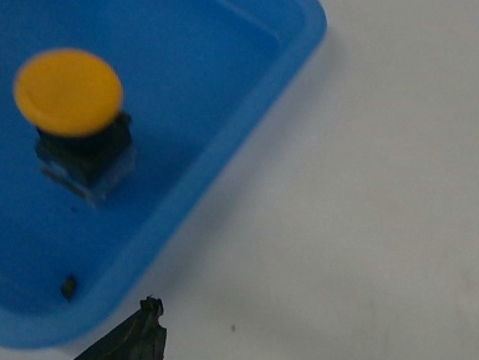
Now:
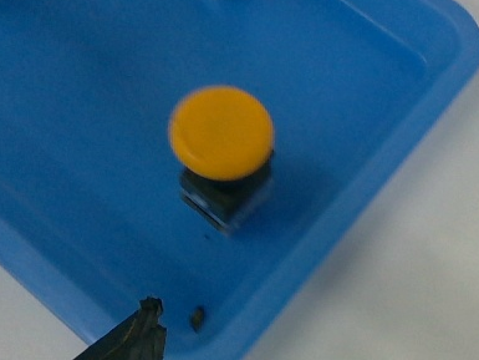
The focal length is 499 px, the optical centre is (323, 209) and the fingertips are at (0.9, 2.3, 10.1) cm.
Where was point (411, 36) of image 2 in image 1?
[261, 15]
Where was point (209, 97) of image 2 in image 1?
[54, 60]
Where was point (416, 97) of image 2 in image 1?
[269, 69]
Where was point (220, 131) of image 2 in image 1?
[69, 91]
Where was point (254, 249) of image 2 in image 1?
[122, 216]
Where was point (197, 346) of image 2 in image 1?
[67, 307]
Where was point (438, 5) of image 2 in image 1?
out of view
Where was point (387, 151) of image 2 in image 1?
[241, 114]
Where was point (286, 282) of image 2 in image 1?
[154, 237]
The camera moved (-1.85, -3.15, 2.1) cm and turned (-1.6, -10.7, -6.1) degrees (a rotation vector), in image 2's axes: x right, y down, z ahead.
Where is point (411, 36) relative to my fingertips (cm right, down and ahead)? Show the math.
In image 1: (261, 15)
Lens distortion: small
Corrected for the turn = (261, 15) rotated by (1.6, 10.7, 6.1) degrees = (376, -1)
Disparity in y = -1 - 36 = -37 px
Pixels from centre = -1 - 209 = -210 px
Depth = (focal length * move down - pixels from centre * move ahead) / disparity = (499 * (-3.15) - (-210) * 2.1) / (-37) = (-1571.85 - (-441)) / (-37) = -1130.85 / (-37) = 30.6 cm
Right of the camera = (x - centre x) * depth / focal length = (411 - 323) * 30.6 / 499 = 5.4 cm
Down from the camera = (y - centre y) * depth / focal length = (36 - 209) * 30.6 / 499 = -10.6 cm
From the fingertips = (right, down, depth) - fingertips = (5.4, -10.6, 30.6) - (0.9, 2.3, 10.1) = (4.5, -12.9, 20.5) cm
Is that point where the fingertips would close? no
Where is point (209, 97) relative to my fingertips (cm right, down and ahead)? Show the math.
In image 1: (54, 60)
Lens distortion: small
Corrected for the turn = (54, 60) rotated by (1.6, 10.7, 6.1) degrees = (179, 35)
Disparity in y = 35 - 97 = -62 px
Pixels from centre = 35 - 209 = -174 px
Depth = (focal length * move down - pixels from centre * move ahead) / disparity = (499 * (-3.15) - (-174) * 2.1) / (-62) = (-1571.85 - (-365.4)) / (-62) = -1206.45 / (-62) = 19.5 cm
Right of the camera = (x - centre x) * depth / focal length = (209 - 323) * 19.5 / 499 = -4.5 cm
Down from the camera = (y - centre y) * depth / focal length = (97 - 209) * 19.5 / 499 = -4.4 cm
From the fingertips = (right, down, depth) - fingertips = (-4.5, -4.4, 19.5) - (0.9, 2.3, 10.1) = (-5.4, -6.7, 9.4) cm
Is that point where the fingertips would close? no
